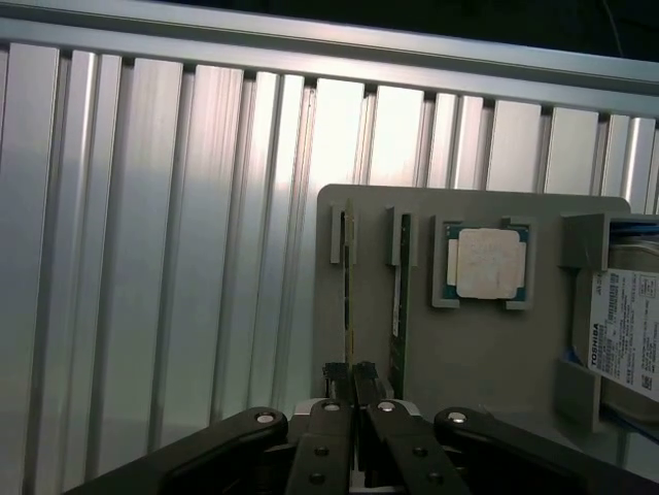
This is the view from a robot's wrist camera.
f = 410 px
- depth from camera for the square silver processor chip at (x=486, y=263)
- 25.0 cm
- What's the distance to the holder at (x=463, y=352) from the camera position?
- 26.3 cm
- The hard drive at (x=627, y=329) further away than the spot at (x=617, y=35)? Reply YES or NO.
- NO
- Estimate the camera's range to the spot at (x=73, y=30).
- 26.3 cm
